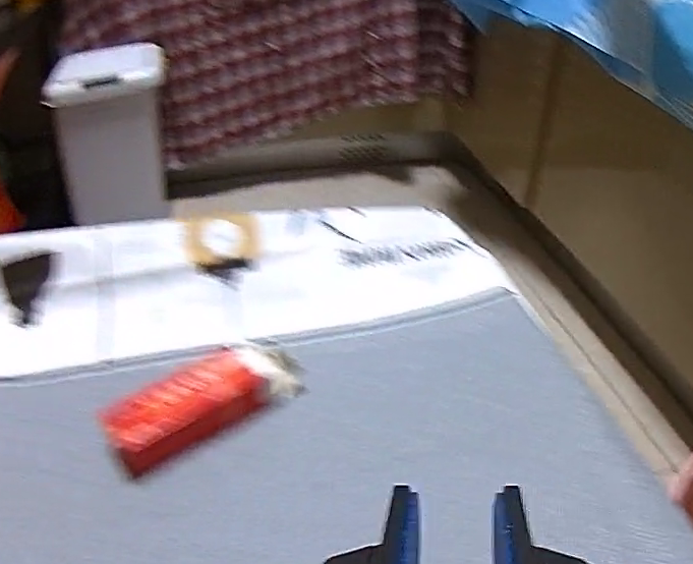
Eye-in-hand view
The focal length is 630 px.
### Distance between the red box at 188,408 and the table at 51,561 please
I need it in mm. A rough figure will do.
roughly 116mm

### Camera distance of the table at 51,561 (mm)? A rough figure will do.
roughly 276mm

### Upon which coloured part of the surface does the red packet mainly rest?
The grey part

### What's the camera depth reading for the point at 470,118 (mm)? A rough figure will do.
roughly 1243mm

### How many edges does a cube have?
Twelve

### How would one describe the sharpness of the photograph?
Blurry, apparently from motion

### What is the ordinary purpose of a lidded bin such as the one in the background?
Holding rubbish

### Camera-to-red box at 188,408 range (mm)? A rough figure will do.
roughly 340mm

